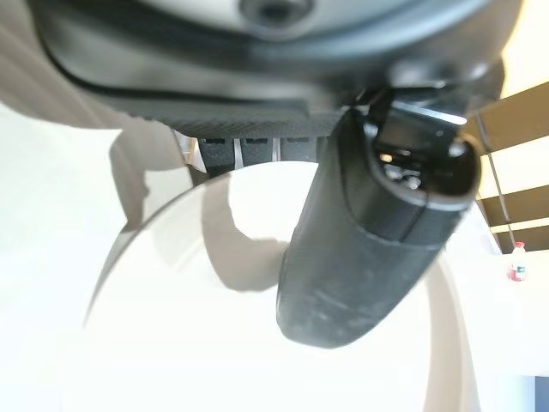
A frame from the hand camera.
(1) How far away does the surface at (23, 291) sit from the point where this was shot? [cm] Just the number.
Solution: 9.8
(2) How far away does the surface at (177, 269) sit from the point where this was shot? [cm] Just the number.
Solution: 11.6
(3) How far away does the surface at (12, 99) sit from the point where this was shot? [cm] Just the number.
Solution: 10.6
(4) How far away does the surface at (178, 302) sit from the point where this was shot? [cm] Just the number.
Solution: 11.3
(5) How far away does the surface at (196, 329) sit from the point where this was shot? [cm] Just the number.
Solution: 11.3
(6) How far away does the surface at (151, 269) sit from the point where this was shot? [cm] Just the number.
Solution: 11.3
